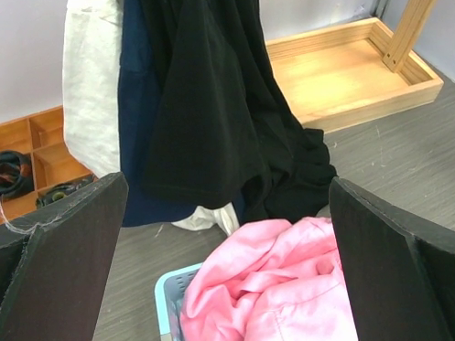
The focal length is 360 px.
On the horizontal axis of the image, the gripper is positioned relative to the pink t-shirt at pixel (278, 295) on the left.
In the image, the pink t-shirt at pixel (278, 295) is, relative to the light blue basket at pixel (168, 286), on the right.
